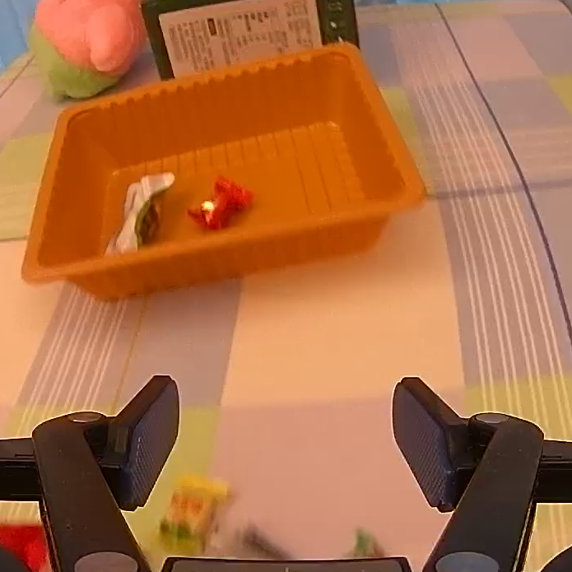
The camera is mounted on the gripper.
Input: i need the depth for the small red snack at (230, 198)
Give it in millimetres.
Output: 474 mm
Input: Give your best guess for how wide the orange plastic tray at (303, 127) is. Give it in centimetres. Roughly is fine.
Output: 27 cm
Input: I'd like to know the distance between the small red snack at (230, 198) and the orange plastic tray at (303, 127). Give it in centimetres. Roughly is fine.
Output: 12 cm
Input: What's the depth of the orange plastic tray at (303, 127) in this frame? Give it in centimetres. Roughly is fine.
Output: 55 cm
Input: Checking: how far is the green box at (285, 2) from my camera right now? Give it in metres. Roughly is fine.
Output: 0.55 m
